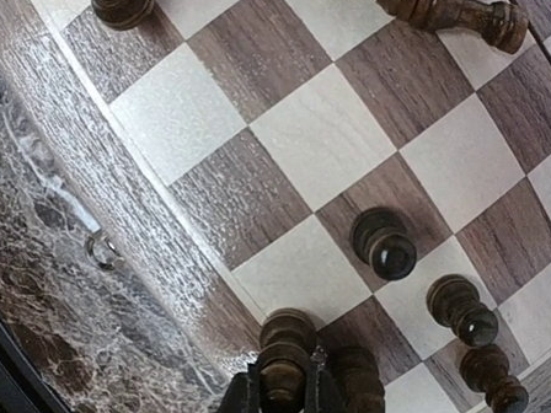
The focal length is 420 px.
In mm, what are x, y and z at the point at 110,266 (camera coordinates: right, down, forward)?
(-62, 23, 150)

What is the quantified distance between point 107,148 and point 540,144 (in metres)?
0.132

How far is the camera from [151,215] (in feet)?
0.397

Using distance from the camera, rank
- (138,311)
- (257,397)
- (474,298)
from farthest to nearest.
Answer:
(138,311), (474,298), (257,397)

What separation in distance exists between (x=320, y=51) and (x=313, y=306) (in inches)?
2.90

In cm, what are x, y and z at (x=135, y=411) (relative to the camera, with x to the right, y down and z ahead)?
(-6.0, 8.9, 16.1)

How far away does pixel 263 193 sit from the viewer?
4.65 inches

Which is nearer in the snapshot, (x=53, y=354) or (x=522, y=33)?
(x=522, y=33)

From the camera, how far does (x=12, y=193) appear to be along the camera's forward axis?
148mm

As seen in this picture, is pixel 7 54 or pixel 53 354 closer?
pixel 7 54

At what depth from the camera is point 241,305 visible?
0.124 metres

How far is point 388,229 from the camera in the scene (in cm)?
9.9

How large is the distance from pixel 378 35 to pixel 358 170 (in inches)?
1.53

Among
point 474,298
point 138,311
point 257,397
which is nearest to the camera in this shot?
point 257,397

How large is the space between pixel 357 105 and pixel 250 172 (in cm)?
3.5

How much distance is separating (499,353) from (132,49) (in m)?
0.148

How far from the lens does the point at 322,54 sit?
11.1 cm

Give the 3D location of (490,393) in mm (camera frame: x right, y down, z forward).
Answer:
(62, 56, 105)

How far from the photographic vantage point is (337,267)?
0.396 feet

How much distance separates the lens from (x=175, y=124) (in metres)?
0.116

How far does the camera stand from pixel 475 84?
0.359 ft
